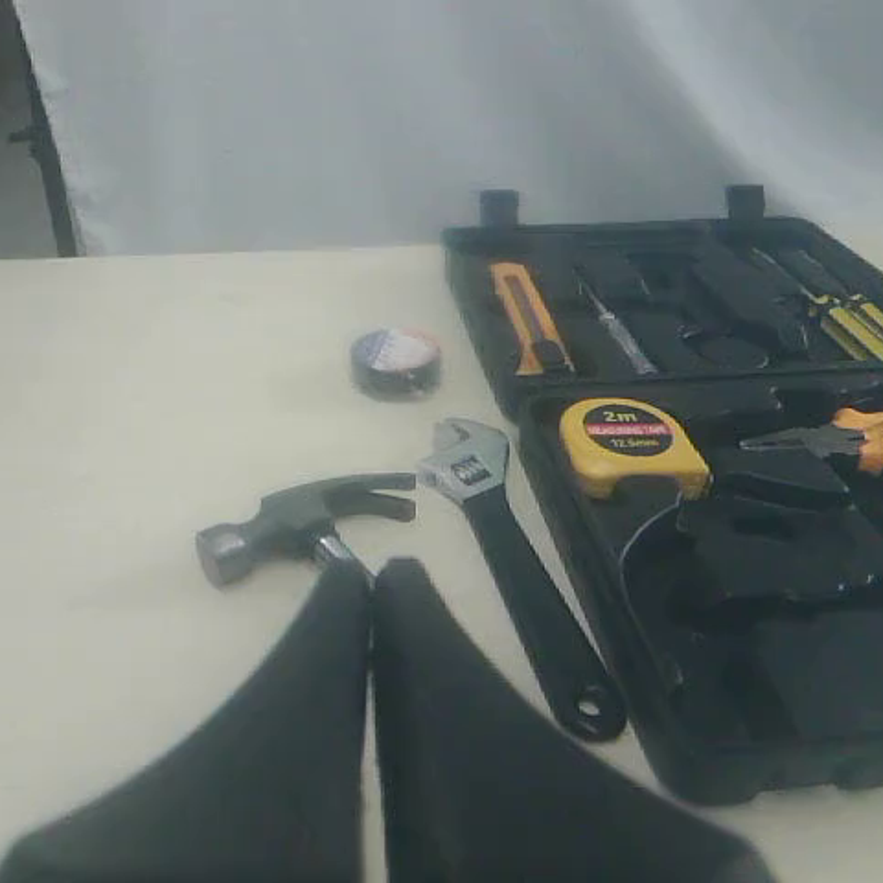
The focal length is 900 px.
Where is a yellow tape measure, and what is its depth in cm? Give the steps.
Location: (615, 440)
Edges: (567, 447), (694, 447)
Span in the image = 694 - 567 = 127 px
Actual span ≈ 5.7 cm
Depth = focal length × actual span / span in the image = 900 × 5.7 / 127 = 40.4 cm
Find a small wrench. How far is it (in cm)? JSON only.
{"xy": [464, 468], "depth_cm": 43.5}
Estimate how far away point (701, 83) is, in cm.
89.3
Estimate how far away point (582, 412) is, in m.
0.420
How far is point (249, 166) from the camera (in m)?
0.945
